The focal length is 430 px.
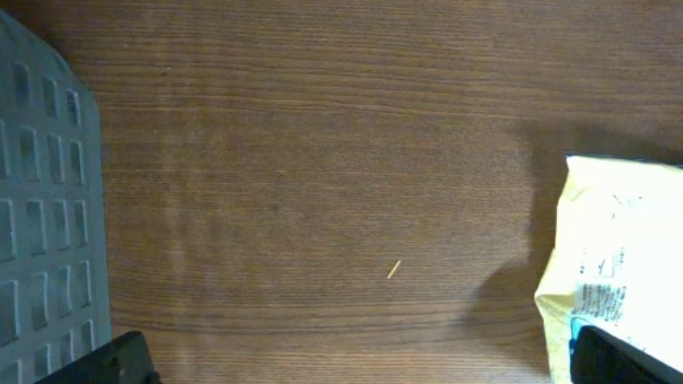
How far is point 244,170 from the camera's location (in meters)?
0.319

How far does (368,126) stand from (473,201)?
9.6 cm

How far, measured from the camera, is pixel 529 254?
31.2 cm

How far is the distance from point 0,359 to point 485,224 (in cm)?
28.7

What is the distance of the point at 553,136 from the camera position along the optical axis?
12.40 inches

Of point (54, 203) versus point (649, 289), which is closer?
point (54, 203)

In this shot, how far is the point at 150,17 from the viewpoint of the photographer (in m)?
0.324

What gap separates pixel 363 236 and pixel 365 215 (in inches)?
0.62

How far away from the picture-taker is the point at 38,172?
0.229 m

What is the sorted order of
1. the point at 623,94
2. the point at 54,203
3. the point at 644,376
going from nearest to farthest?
the point at 644,376 → the point at 54,203 → the point at 623,94

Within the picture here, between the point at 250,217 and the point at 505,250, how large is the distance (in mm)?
191

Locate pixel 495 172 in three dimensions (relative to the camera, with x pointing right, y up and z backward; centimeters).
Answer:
(11.6, 1.4, -31.5)

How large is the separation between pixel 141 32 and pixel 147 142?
82 millimetres

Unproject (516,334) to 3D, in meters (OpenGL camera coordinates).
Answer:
(0.132, -0.107, -0.310)

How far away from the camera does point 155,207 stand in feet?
1.047

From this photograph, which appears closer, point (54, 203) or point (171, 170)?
point (54, 203)

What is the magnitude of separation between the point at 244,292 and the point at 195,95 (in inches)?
5.89

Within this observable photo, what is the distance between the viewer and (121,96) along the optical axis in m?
0.322

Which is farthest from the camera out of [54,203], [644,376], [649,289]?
[649,289]

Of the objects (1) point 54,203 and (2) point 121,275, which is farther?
(2) point 121,275

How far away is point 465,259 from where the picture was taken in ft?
1.027

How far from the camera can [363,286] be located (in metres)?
0.314

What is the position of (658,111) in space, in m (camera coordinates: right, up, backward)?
(0.244, 0.062, -0.314)
